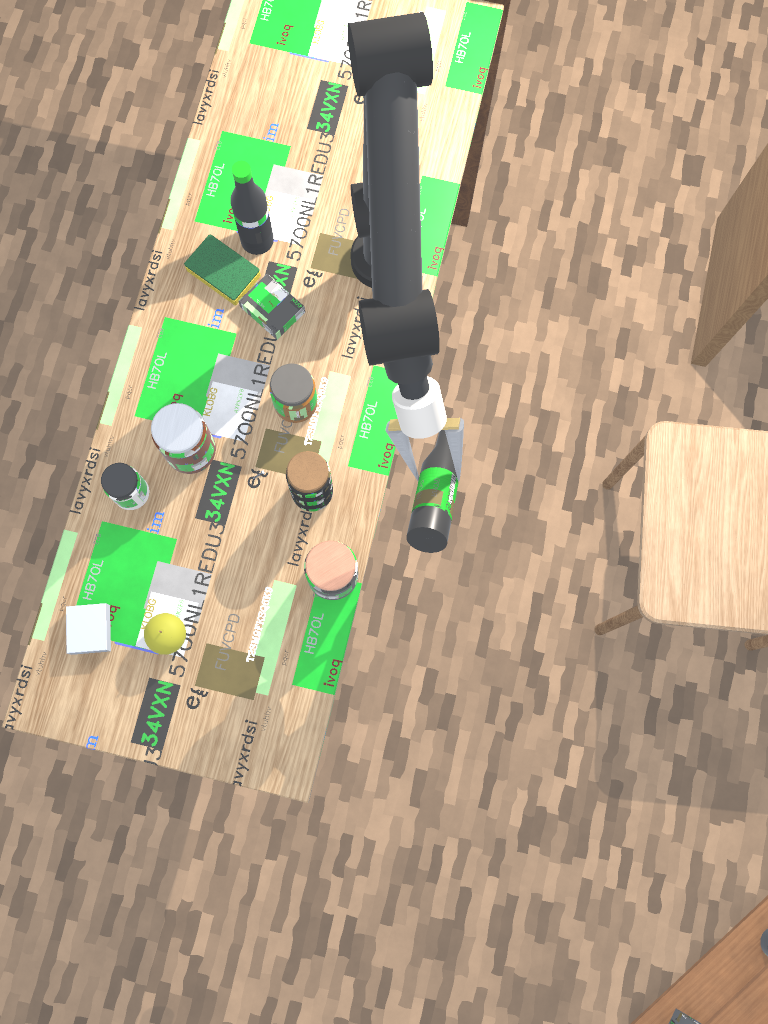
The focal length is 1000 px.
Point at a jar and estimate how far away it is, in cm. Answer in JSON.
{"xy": [293, 393], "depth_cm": 164.6}
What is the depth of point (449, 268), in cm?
273.7
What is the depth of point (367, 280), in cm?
176.9
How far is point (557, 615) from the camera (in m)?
2.534
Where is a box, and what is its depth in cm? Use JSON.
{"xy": [272, 306], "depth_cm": 175.6}
